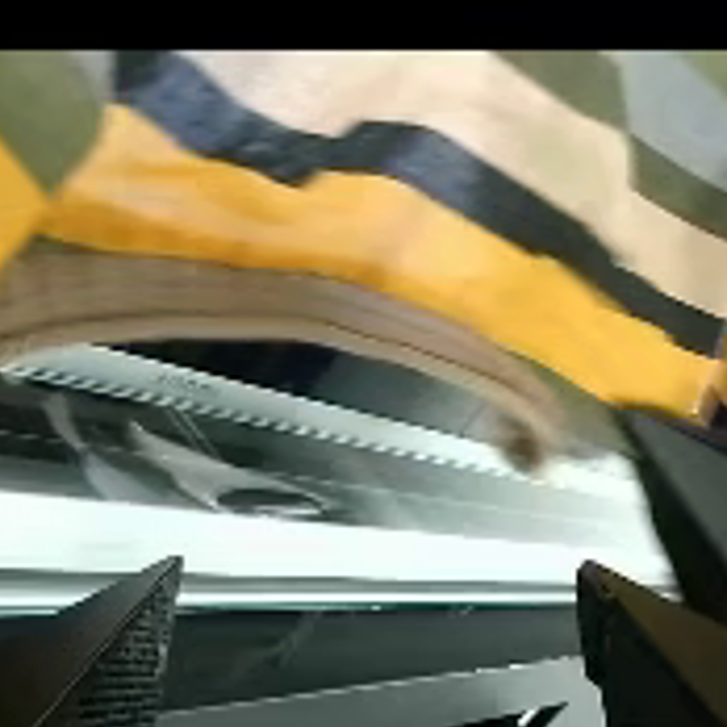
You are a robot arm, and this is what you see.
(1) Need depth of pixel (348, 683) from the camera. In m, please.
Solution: 0.355m
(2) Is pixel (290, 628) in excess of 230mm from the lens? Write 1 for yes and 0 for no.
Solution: 1
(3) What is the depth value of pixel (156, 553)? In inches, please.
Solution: 11.5in
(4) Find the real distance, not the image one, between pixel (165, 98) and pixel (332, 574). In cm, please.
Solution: 21.9cm
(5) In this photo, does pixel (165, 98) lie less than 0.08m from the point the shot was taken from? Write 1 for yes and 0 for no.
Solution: 0
